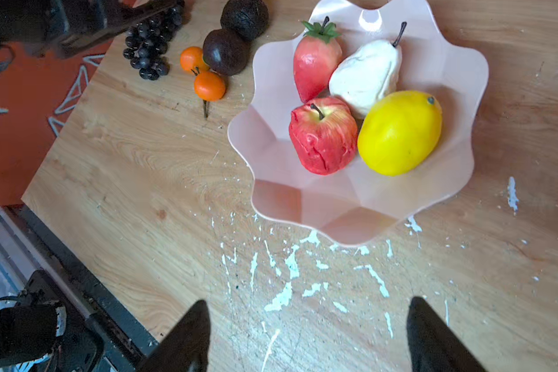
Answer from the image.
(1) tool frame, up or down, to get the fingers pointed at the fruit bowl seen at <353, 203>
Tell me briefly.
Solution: Shift down.
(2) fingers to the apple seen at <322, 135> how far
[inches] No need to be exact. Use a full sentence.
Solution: The gap between the jaw tips and the apple seen at <322, 135> is about 8 inches.
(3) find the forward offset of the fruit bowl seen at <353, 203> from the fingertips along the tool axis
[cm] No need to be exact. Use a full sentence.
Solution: Only counting the approach direction, the fruit bowl seen at <353, 203> is forward of the fingertip plane by 18 centimetres.
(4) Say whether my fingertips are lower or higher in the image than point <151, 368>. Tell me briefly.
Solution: The fingertips are higher in the image.
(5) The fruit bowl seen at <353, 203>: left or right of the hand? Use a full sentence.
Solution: Relative to my fingers, the fruit bowl seen at <353, 203> is on my right.
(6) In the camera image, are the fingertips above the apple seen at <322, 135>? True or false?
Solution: False.
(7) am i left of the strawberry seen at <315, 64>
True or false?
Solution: True
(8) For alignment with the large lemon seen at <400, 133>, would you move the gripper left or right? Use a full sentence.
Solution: The large lemon seen at <400, 133> is positioned to the gripper's right.
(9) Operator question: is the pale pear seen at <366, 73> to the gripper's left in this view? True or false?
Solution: False
